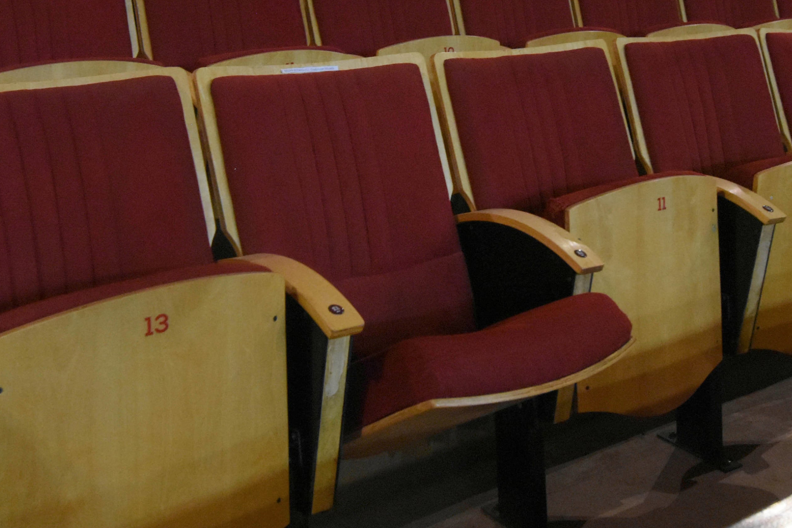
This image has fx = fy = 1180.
(1) Which is further into the scene, the theater seat at (403, 277) or the red seat cushion at (87, 298)?
A. the red seat cushion B. the theater seat
Solution: B
(2) Report the point-to-point distance between the seat back with red fabric at (39, 194) and the wooden armrest at (541, 235).
A. 0.81 meters B. 0.39 meters C. 1.69 meters D. 3.53 meters
Solution: A
